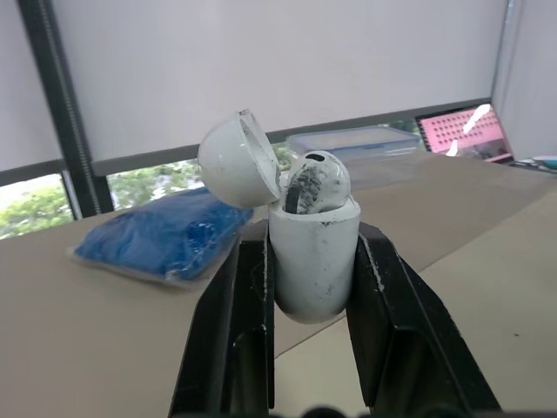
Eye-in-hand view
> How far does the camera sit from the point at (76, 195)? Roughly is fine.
roughly 0.65 meters
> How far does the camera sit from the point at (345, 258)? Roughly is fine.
roughly 0.07 meters
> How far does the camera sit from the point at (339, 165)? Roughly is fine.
roughly 0.07 meters
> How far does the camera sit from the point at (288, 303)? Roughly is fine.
roughly 0.08 meters
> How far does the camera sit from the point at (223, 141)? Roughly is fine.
roughly 0.07 meters
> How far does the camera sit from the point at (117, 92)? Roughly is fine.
roughly 0.63 meters
